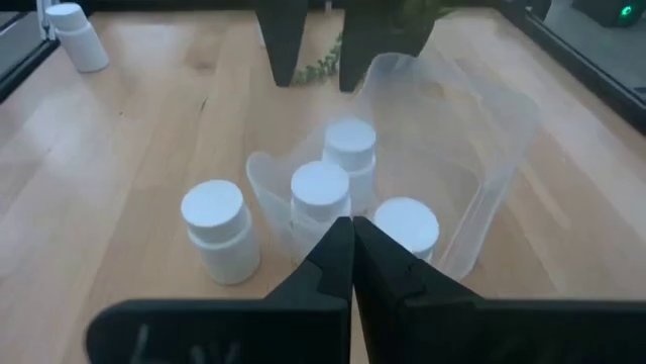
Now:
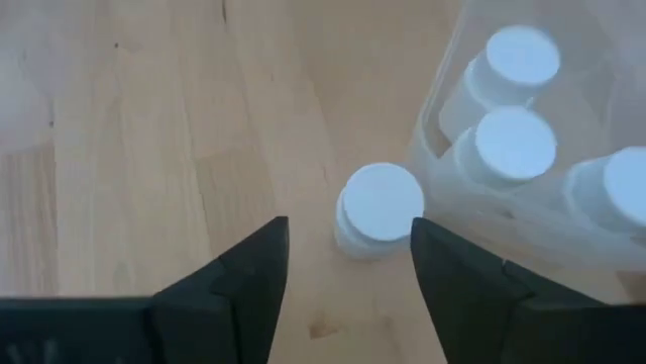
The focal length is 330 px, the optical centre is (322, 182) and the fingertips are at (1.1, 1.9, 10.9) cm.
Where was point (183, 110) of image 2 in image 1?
[141, 157]
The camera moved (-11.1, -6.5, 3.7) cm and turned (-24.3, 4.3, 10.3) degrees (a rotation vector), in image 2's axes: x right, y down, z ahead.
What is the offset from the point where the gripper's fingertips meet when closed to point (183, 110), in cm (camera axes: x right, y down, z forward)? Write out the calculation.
In image 1: (141, 157)
Lens distortion: small
Corrected for the turn = (141, 157) rotated by (24.3, -4.3, -10.3) degrees = (68, 41)
Shift in x = 68 - 183 = -115 px
Pixels from centre = 68 - 322 = -254 px
Depth = (focal length × move right - pixels from centre × move ahead) / shift = (330 × (-11.1) - (-254) × 3.7) / (-115) = (-3663 - (-939.8)) / (-115) = -2723.2 / (-115) = 23.7 cm
Right of the camera = (x - centre x) × depth / focal length = (183 - 322) × 23.7 / 330 = -10.0 cm
Down from the camera = (y - centre y) × depth / focal length = (110 - 182) × 23.7 / 330 = -5.2 cm
Offset = (right, down, depth) - fingertips = (-10.0, -5.2, 23.7) - (1.1, 1.9, 10.9) = (-11.1, -7.1, 12.8) cm
Between the fingers? no
